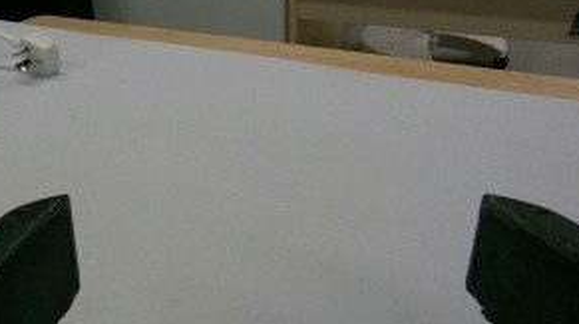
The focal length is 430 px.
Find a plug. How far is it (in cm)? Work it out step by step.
Pixel: (40, 50)
Opposite edges: (37, 34), (37, 74)
Size in pixels = 74 - 34 = 40 px
True size ~ 3.8 cm
Distance from the camera = focal length * true size / size in pixels = 430 * 3.8 / 40 = 40.9 cm
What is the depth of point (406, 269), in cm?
20.6
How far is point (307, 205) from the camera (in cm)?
24.8
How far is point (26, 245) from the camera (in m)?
0.075
